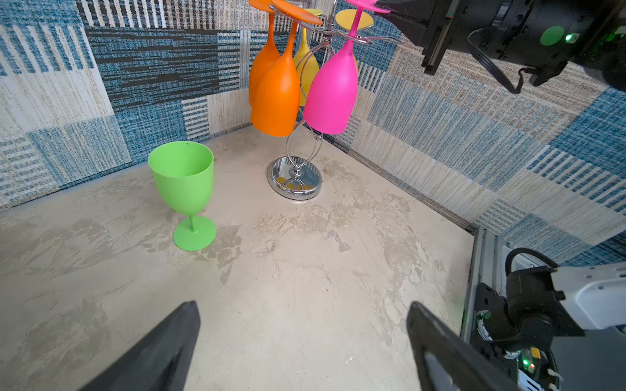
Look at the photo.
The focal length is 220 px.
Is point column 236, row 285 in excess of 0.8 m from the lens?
no
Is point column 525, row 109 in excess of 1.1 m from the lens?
no
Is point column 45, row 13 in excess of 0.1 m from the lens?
yes
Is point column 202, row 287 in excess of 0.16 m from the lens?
yes
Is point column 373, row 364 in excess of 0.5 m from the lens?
no
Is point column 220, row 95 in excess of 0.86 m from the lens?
no
